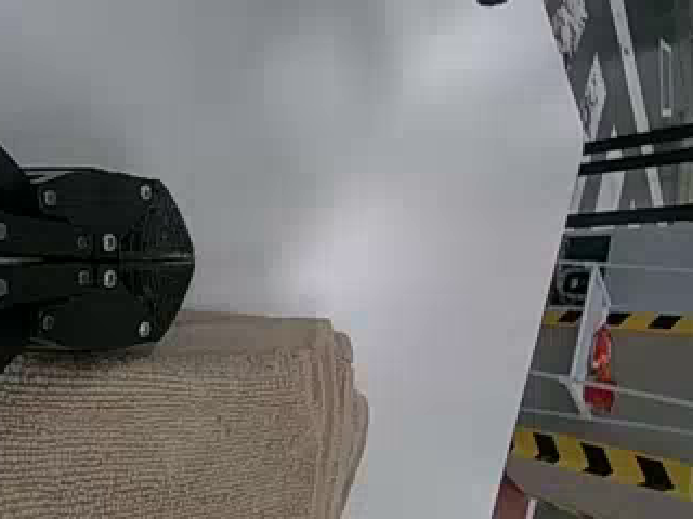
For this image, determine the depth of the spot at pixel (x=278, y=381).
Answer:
The spot at pixel (x=278, y=381) lies at roughly 216 mm from the camera.
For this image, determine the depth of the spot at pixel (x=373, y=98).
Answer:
The spot at pixel (x=373, y=98) lies at roughly 310 mm from the camera.
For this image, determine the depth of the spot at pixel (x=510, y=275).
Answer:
The spot at pixel (x=510, y=275) lies at roughly 458 mm from the camera.
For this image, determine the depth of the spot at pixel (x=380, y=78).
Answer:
The spot at pixel (x=380, y=78) lies at roughly 316 mm from the camera.
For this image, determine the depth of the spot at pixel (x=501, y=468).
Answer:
The spot at pixel (x=501, y=468) lies at roughly 427 mm from the camera.
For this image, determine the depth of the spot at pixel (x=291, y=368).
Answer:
The spot at pixel (x=291, y=368) lies at roughly 221 mm from the camera.
